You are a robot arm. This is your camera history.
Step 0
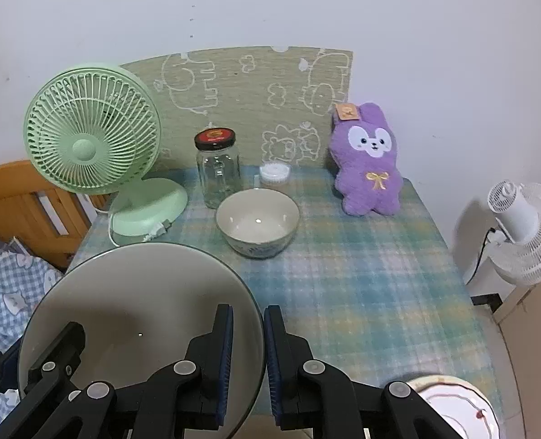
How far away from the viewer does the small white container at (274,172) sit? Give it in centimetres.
49.0 cm

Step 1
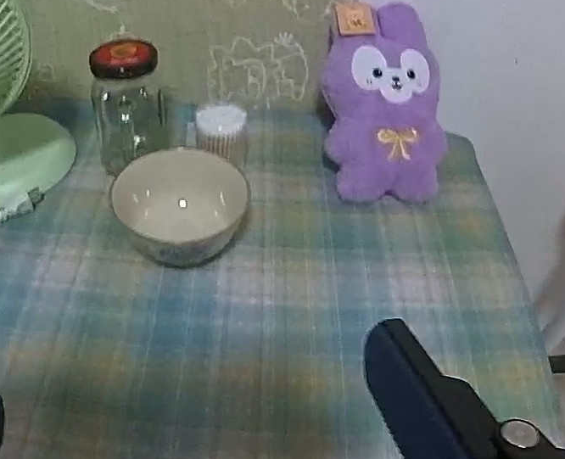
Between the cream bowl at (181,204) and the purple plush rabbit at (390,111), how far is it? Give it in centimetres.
23.6 cm

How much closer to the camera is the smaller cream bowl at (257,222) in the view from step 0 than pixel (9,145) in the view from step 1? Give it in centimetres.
9.9 cm

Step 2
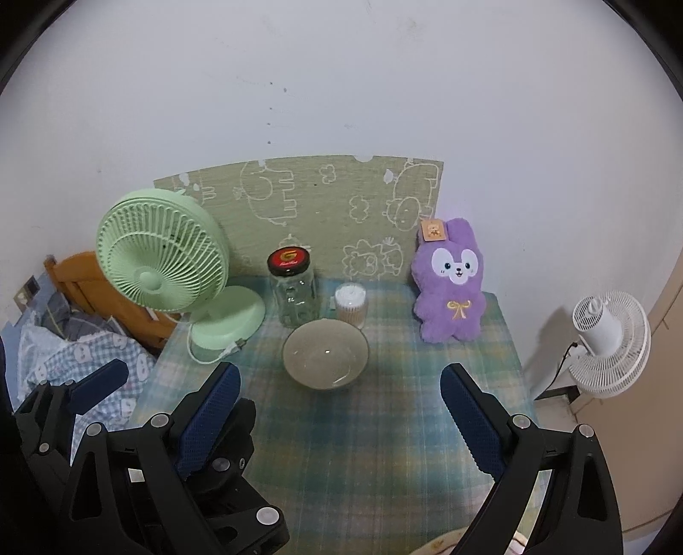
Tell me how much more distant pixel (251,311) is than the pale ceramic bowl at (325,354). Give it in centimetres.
9.5 cm

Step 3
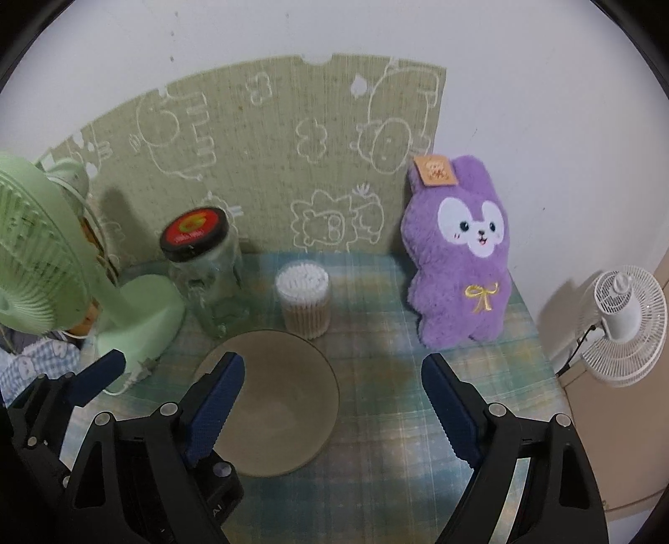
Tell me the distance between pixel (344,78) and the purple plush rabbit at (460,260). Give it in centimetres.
22.3 cm

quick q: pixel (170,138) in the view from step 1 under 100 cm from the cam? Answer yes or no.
Yes

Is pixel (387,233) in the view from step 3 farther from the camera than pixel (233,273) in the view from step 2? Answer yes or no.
No

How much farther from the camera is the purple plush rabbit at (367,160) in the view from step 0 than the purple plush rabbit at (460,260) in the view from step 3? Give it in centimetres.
24.4 cm

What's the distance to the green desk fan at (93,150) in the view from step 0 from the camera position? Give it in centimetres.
31.1 cm

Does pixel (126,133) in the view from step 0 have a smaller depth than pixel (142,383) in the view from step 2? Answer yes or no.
Yes

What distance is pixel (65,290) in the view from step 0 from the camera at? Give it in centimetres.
12.2 cm

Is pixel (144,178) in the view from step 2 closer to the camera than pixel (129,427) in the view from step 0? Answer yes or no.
No

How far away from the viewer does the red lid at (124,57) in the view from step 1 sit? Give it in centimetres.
48.8 cm

